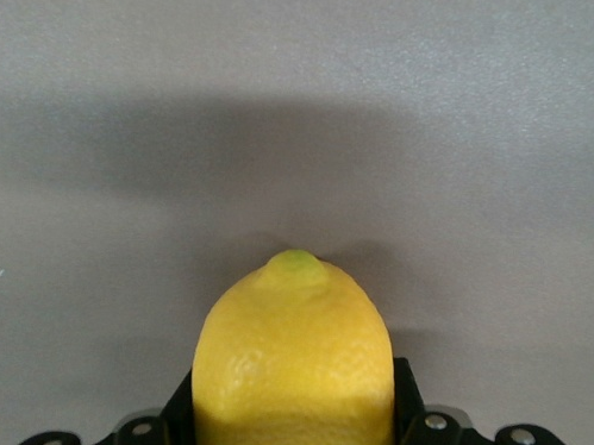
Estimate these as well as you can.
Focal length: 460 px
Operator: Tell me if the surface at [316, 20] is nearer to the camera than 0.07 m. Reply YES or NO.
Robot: NO
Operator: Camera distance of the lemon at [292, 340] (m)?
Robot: 0.114 m
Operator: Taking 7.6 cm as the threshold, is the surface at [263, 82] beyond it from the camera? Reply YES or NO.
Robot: YES
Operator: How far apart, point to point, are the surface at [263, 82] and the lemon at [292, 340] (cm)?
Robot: 8.1 cm
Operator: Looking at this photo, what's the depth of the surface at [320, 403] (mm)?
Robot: 110 mm
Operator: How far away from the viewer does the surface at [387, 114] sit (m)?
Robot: 0.144 m
